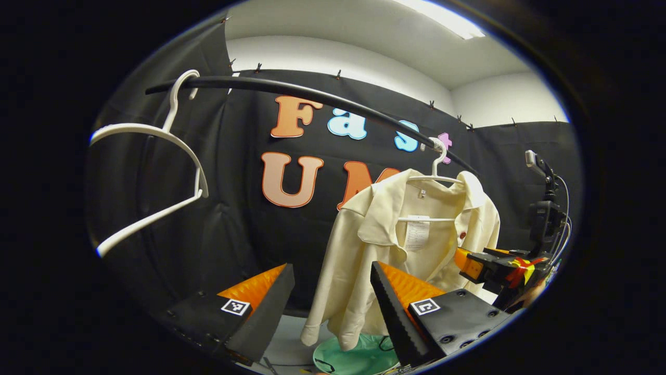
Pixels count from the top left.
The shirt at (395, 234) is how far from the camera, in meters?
0.292 m

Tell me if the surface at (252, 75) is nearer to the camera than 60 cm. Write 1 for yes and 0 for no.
0

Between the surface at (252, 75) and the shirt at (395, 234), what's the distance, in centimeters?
132.1 cm

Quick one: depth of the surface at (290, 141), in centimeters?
86.4 cm

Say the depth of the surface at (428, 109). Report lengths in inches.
41.3 in

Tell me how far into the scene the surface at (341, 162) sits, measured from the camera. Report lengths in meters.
0.905 m

